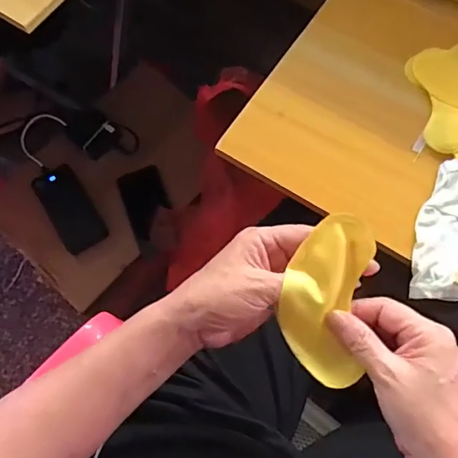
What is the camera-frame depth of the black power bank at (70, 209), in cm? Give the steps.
Edge pixels: (44, 169), (91, 247)
Real span across the line of sight ≈ 15.8 cm
Apparent span = √((91 - 44)² + (247 - 169)²) = 91 px
Focal length ≈ 470 px
Depth = focal length × real span / apparent span = 470 × 15.8 / 91 = 81.6 cm
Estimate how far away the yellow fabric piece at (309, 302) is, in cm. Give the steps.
Edge pixels: (343, 213), (326, 387)
Real span across the line of sight ≈ 12.5 cm
Apparent span = √((343 - 326)² + (387 - 213)²) = 175 px
Depth = focal length × real span / apparent span = 470 × 12.5 / 175 = 33.6 cm
